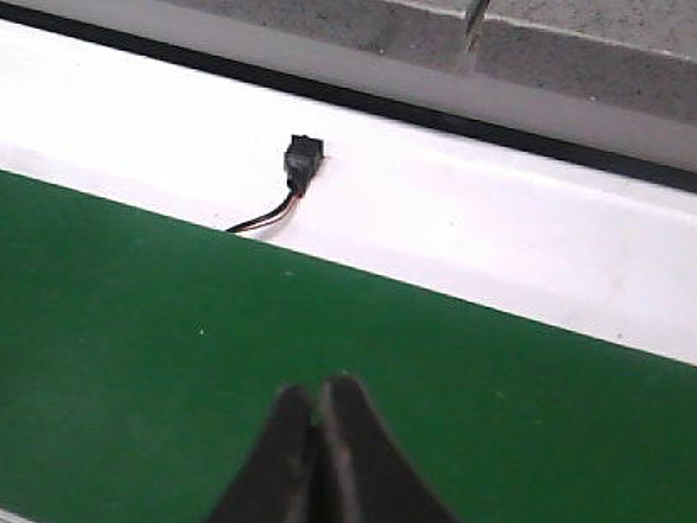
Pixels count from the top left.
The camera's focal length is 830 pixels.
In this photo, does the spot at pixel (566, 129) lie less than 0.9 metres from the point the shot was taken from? Yes
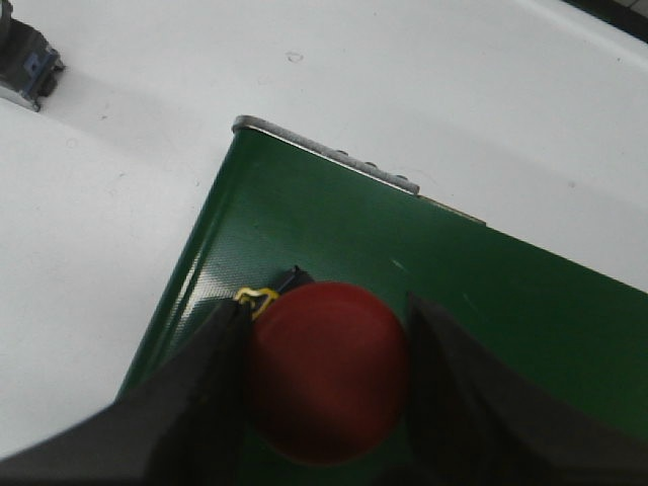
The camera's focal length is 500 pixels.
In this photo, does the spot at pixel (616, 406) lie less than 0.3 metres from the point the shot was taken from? Yes
